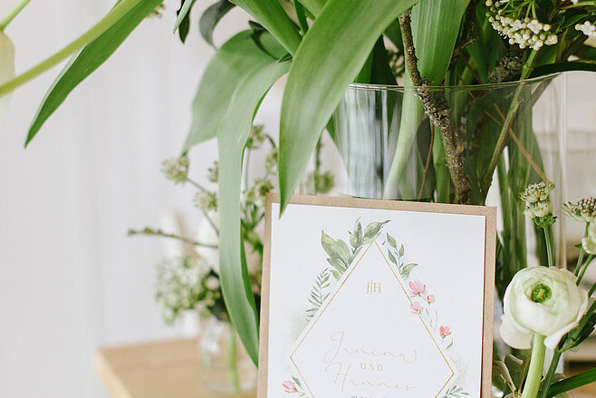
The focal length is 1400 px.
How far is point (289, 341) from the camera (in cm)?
77.5
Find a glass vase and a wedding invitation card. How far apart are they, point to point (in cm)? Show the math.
Glass vase: at (457, 152), depth ≈ 74.1 cm
Wedding invitation card: at (375, 372), depth ≈ 75.5 cm
Difference in the image plane ≈ 12.5 cm
Depth difference = 75.5 - 74.1 = 1.4 cm
Total distance = sqrt(difference in the image plane^2 + depth difference^2) = sqrt(12.5^2 + 1.4^2) = 12.6 cm
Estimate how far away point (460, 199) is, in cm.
75.2
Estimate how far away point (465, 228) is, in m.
0.737
